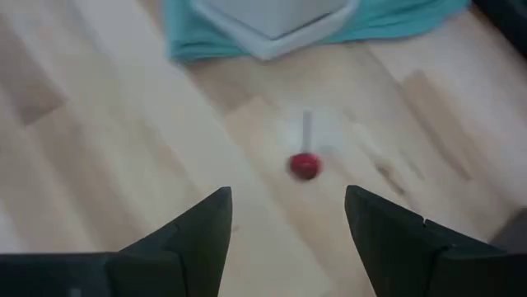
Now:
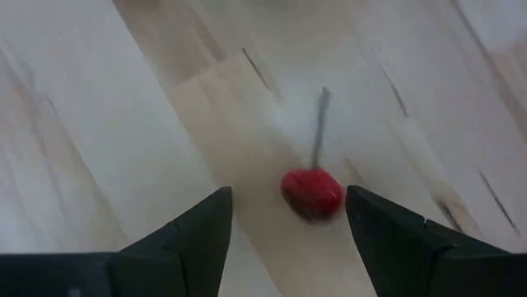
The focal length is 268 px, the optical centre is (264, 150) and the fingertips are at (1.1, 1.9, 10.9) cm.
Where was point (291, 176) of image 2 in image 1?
[292, 157]
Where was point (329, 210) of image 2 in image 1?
[315, 173]
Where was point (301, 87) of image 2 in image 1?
[294, 110]
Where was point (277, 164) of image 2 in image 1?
[284, 152]
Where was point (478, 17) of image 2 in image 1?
[389, 64]
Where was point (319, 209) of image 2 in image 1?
[310, 173]
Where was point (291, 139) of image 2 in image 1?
[291, 138]
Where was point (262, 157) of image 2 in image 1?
[276, 149]
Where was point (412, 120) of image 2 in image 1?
[357, 123]
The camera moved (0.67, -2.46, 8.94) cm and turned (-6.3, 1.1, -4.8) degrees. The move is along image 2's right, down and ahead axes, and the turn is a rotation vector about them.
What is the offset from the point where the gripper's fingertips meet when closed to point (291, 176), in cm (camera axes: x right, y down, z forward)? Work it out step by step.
Same point in image 1: (292, 157)
Lens distortion: small
Without the rotation = (292, 157) rotated by (6.3, -1.1, 4.8) degrees = (287, 130)
Shift in y = 130 - 176 = -46 px
Pixels from centre = 130 - 150 = -20 px
Depth = (focal length × move down - pixels from centre × move ahead) / shift = (268 × (-2.46) - (-20) × 8.94) / (-46) = (-659.28 - (-178.8)) / (-46) = -480.48 / (-46) = 10.4 cm
Right of the camera = (x - centre x) × depth / focal length = (291 - 264) × 10.4 / 268 = 1.0 cm
Down from the camera = (y - centre y) × depth / focal length = (176 - 150) × 10.4 / 268 = 1.0 cm
Offset = (right, down, depth) - fingertips = (1.0, 1.0, 10.4) - (1.1, 1.9, 10.9) = (-0.1, -0.9, -0.5) cm
Would the fingertips close on that exact spot? yes
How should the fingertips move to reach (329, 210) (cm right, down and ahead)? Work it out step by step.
Same point in image 1: (315, 173)
Lens distortion: small
Without the rotation = (315, 173) rotated by (6.3, -1.1, 4.8) degrees = (309, 147)
Shift in y = 147 - 210 = -63 px
Pixels from centre = 147 - 150 = -3 px
Depth = (focal length × move down - pixels from centre × move ahead) / shift = (268 × (-2.46) - (-3) × 8.94) / (-63) = (-659.28 - (-26.82)) / (-63) = -632.46 / (-63) = 10.0 cm
Right of the camera = (x - centre x) × depth / focal length = (329 - 264) × 10.0 / 268 = 2.4 cm
Down from the camera = (y - centre y) × depth / focal length = (210 - 150) × 10.0 / 268 = 2.2 cm
Offset = (right, down, depth) - fingertips = (2.4, 2.2, 10.0) - (1.1, 1.9, 10.9) = (1.3, 0.3, -0.9) cm
Would the fingertips close on that exact spot? yes
